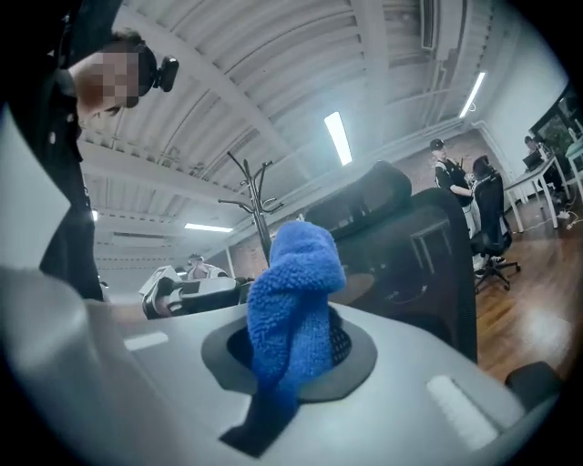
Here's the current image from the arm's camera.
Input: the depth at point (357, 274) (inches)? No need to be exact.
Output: 14
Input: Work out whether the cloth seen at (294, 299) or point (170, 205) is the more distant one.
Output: point (170, 205)
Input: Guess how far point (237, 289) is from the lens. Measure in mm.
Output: 177
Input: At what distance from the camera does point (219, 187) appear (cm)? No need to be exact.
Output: 233
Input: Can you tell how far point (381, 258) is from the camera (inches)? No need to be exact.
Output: 12
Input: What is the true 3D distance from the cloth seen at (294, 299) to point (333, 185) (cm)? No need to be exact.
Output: 306
